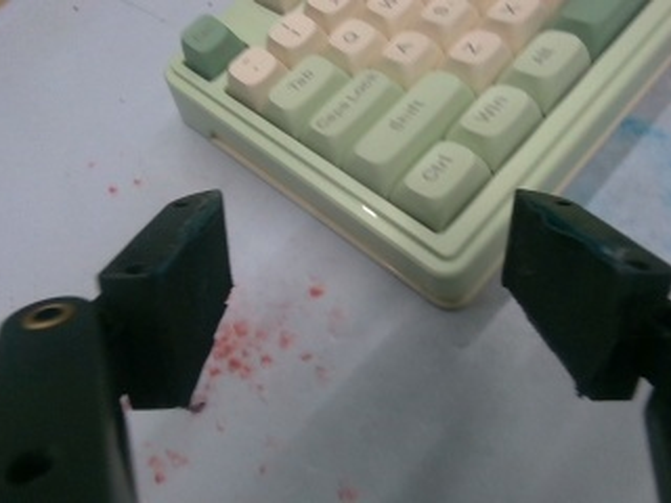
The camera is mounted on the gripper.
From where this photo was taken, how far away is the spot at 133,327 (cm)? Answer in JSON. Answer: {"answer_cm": 7.6}
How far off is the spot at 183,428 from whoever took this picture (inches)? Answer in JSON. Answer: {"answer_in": 5.4}
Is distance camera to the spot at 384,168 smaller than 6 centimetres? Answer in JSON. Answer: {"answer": false}
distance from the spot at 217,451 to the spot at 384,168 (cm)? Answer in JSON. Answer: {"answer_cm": 9.3}
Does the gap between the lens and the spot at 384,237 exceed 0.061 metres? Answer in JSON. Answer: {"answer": true}
